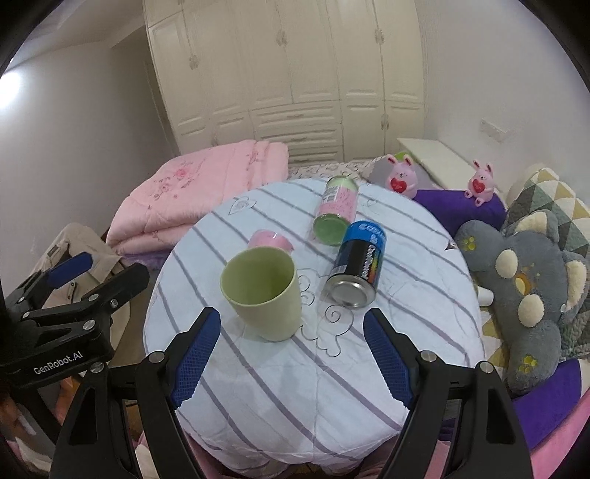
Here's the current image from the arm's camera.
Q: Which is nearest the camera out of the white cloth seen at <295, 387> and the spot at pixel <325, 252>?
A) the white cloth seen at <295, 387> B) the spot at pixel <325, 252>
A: A
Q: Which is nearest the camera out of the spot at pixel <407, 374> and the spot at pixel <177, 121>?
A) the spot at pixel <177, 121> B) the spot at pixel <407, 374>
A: B
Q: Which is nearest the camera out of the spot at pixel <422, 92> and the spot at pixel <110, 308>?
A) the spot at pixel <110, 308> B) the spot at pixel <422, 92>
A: A
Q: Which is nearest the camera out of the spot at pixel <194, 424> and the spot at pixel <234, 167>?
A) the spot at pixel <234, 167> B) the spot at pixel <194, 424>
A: B
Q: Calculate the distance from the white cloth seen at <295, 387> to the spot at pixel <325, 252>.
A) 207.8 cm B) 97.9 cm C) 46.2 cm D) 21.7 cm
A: D
